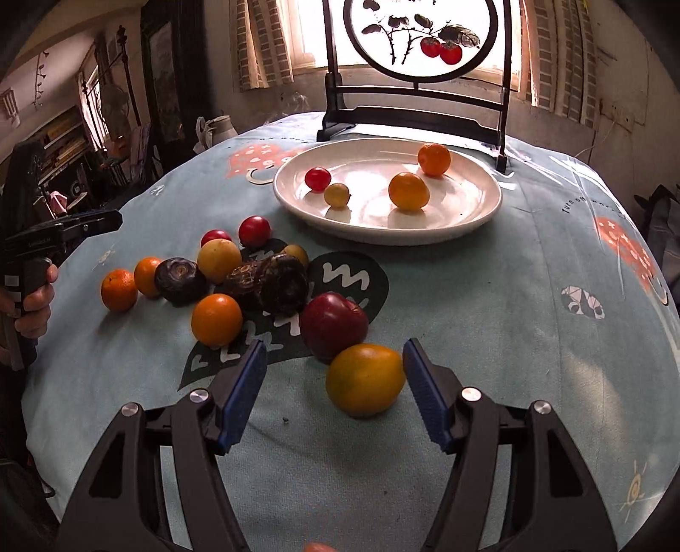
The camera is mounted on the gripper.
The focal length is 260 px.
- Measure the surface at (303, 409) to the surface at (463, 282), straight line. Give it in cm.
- 14.6 cm
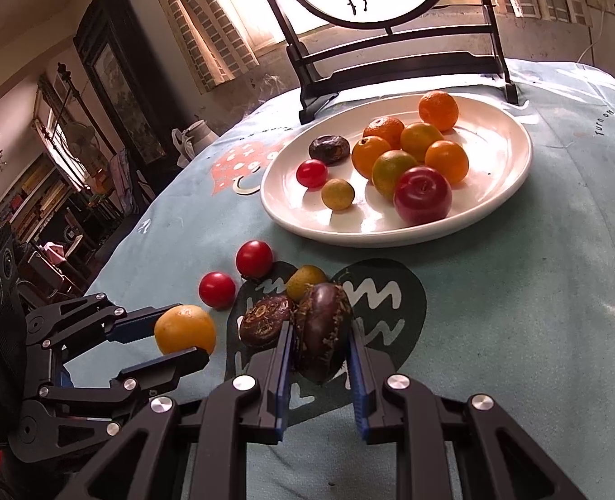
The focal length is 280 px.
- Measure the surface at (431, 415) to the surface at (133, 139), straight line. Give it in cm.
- 201.1 cm
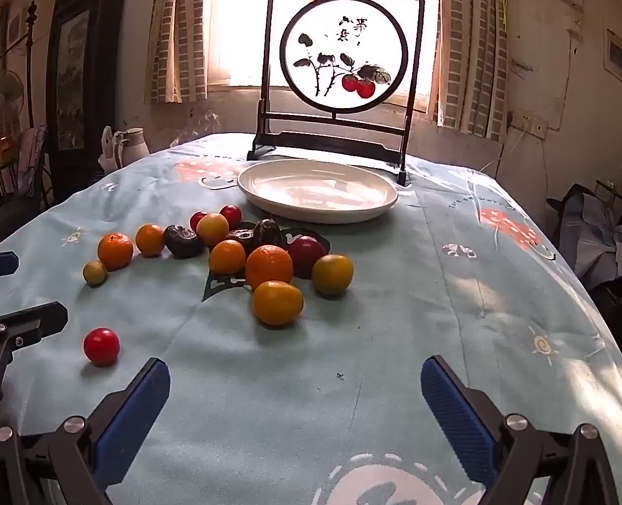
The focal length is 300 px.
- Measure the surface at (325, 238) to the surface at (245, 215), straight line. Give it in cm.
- 12.1 cm
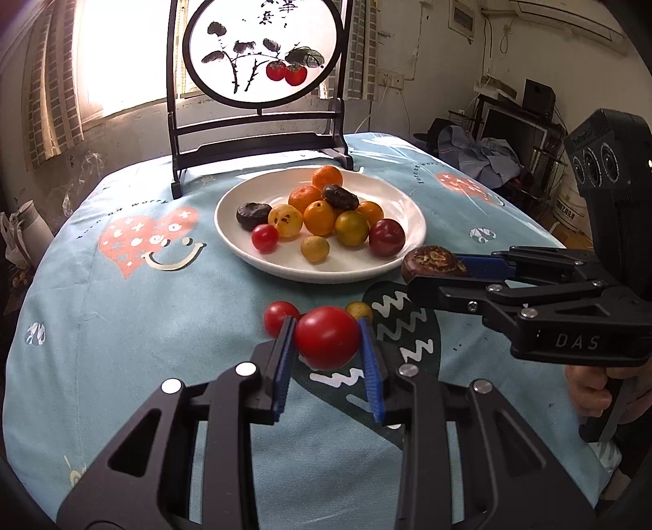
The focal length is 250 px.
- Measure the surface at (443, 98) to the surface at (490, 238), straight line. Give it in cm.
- 137.9 cm
